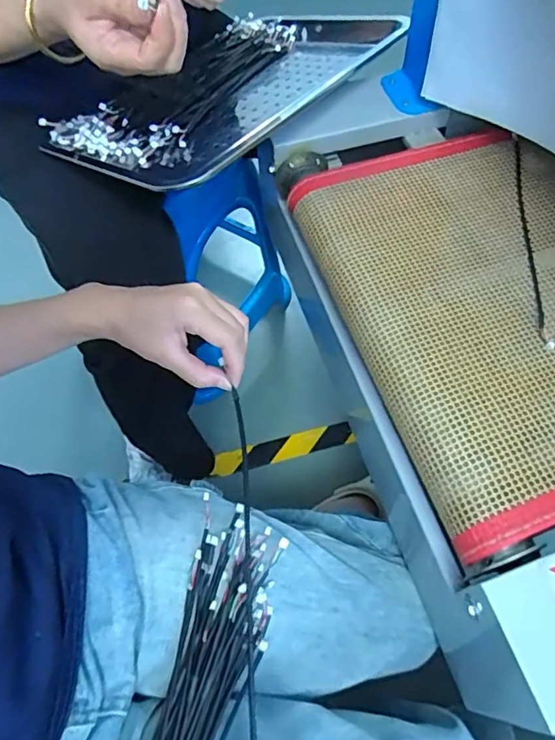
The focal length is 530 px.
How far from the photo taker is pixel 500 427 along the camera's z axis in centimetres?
41.3

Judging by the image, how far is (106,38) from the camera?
0.387 m

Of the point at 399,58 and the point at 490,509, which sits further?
the point at 399,58

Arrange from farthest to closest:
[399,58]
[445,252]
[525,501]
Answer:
[399,58], [445,252], [525,501]

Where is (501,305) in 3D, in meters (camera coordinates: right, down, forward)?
(0.206, -0.061, 0.466)

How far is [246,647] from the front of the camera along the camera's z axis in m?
0.434

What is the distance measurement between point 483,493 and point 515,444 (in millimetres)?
48

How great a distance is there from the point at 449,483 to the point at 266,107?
0.443 metres

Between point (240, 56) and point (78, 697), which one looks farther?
point (240, 56)

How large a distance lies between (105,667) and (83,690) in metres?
0.027

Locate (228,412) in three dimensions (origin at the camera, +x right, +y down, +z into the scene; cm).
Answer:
(-9.8, 8.3, 113.2)

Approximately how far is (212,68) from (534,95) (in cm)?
40.0

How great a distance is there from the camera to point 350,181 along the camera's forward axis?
53.4 centimetres

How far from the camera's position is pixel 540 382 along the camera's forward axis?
16.80 inches

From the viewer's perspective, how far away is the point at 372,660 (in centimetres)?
48.4

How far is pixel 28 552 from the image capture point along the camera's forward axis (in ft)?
1.306

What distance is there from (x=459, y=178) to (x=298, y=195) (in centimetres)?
17.3

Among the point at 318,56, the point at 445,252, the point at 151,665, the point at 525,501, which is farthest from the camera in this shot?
the point at 318,56

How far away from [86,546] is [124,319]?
0.581 ft

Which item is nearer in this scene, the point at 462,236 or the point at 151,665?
the point at 151,665

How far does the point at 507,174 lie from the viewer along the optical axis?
53.2 centimetres

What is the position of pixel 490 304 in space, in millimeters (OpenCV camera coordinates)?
(197, -62, 469)

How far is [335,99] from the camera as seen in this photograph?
1.903 ft
